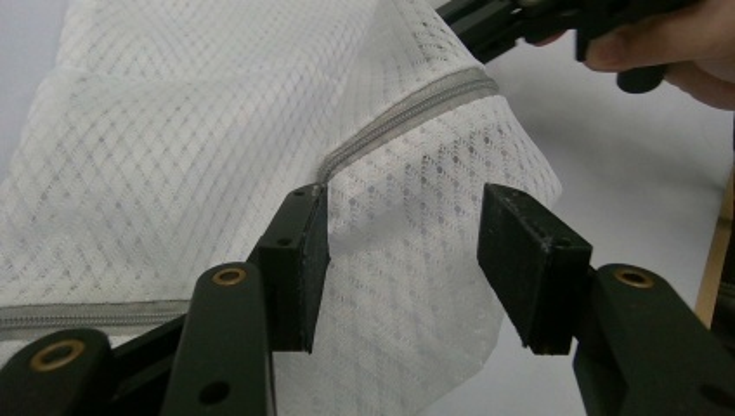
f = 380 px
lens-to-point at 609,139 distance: 27.8 centimeters
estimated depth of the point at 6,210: 13.6 centimeters
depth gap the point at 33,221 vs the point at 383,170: 2.2 centimeters
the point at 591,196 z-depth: 24.2 centimeters
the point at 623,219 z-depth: 24.4 centimeters
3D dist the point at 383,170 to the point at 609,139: 24.2 centimeters
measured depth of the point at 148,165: 15.7 centimeters
